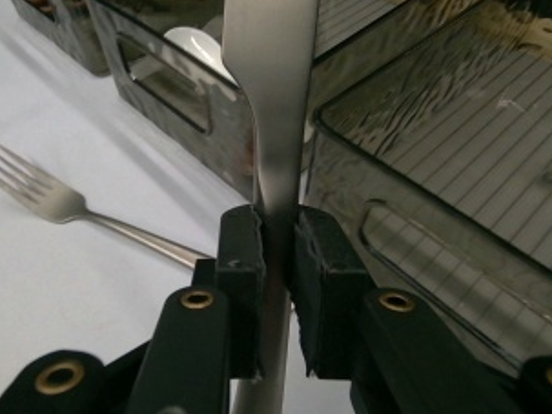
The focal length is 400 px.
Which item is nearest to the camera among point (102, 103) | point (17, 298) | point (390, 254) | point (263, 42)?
point (263, 42)

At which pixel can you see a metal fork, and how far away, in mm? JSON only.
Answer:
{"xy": [59, 203], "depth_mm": 219}

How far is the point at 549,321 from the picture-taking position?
122mm

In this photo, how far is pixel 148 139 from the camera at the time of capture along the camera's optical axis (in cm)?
25.1

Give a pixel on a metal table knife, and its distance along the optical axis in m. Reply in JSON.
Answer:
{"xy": [270, 99], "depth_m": 0.085}

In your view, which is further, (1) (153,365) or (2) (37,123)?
(2) (37,123)

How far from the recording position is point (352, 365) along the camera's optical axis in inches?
2.96

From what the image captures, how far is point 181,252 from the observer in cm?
20.1

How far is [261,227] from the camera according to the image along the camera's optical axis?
9.4 cm

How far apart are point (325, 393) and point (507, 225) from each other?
0.131m

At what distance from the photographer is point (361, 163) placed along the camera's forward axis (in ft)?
0.462

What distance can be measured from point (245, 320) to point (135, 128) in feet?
0.714

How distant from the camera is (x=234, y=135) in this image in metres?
0.189

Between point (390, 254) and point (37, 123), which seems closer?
point (390, 254)

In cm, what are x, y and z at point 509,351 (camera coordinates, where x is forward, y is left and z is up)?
(14.2, -7.8, -4.9)

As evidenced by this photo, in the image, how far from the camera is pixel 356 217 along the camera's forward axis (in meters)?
0.166

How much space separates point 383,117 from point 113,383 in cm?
18.2

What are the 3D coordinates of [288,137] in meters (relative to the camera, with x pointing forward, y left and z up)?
(0.089, -0.003, 0.015)

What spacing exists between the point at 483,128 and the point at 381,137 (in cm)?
8.0
